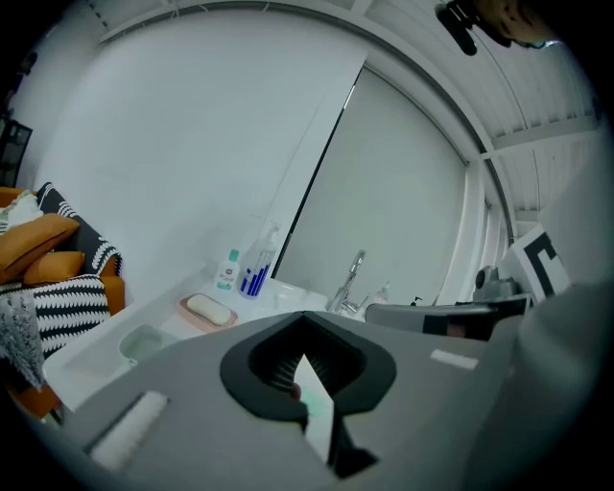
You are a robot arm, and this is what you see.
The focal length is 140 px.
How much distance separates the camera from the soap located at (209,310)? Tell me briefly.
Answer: 24.8 centimeters.
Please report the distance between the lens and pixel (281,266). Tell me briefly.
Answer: Depth: 68.2 centimeters.
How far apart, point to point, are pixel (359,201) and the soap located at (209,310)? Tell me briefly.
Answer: Looks like 79.1 centimeters.
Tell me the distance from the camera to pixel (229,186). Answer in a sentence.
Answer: It's roughly 45.5 centimeters from the lens.
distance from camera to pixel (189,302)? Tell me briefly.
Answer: Roughly 24.1 centimeters from the viewpoint.
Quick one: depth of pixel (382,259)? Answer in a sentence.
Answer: It's 81.0 centimeters away.
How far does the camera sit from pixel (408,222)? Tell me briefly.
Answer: 84.0 centimeters from the camera.
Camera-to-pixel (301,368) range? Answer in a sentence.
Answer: The depth is 22.1 centimeters.
